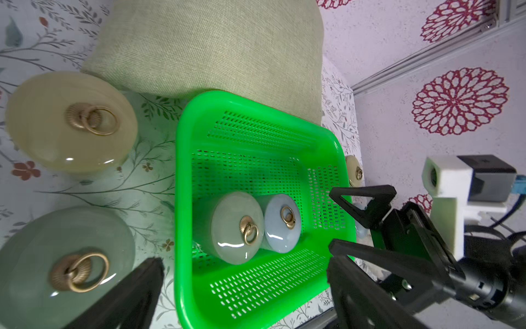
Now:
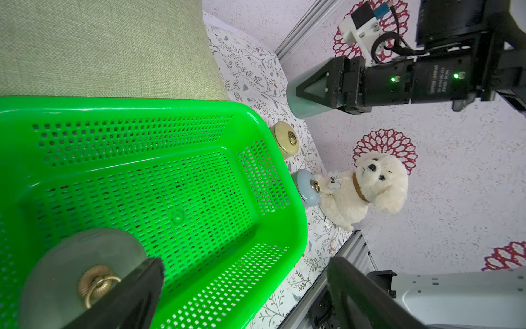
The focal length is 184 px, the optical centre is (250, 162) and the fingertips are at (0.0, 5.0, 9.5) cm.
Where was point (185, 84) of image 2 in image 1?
[303, 107]
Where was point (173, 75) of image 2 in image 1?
[300, 99]
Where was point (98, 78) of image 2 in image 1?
[264, 91]
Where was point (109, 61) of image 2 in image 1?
[273, 81]
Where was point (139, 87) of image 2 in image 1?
[279, 102]
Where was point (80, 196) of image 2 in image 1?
[212, 161]
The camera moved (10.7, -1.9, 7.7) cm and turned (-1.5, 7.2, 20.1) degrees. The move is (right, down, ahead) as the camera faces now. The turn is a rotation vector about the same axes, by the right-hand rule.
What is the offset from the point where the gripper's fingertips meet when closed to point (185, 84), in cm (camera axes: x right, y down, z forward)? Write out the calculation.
Match in image 1: (303, 107)
Lens distortion: small
With the camera's turn undone = (303, 107) rotated by (1.5, -7.2, -20.1) degrees = (257, 92)
Parallax in x = 257 − 185 = 72 px
Pixels from centre = 257 − 250 = 7 px
Depth = (focal length × move right − pixels from centre × move ahead) ÷ parallax = (184 × 10.7 − 7 × 7.7) ÷ 72 = (1968.8 − 53.9) ÷ 72 = 1914.9 ÷ 72 = 26.6 cm
Right of the camera ≈ -9.3 cm
Down from the camera ≈ -10.6 cm
From the fingertips = (right, down, depth) − fingertips = (-9.3, -10.6, 26.6) − (0.0, 5.0, 9.5) = (-9.3, -15.6, 17.1) cm
Between the fingers? no
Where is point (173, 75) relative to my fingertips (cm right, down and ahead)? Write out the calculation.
Match in image 1: (300, 99)
Lens distortion: small
With the camera's turn undone = (300, 99) rotated by (1.5, -7.2, -20.1) degrees = (252, 86)
Parallax in x = 252 − 173 = 79 px
Pixels from centre = 252 − 250 = 2 px
Depth = (focal length × move right − pixels from centre × move ahead) ÷ parallax = (184 × 10.7 − 2 × 7.7) ÷ 79 = (1968.8 − 15.4) ÷ 79 = 1953.4 ÷ 79 = 24.7 cm
Right of the camera ≈ -10.3 cm
Down from the camera ≈ -10.9 cm
From the fingertips = (right, down, depth) − fingertips = (-10.3, -10.9, 24.7) − (0.0, 5.0, 9.5) = (-10.3, -15.9, 15.2) cm
Between the fingers? no
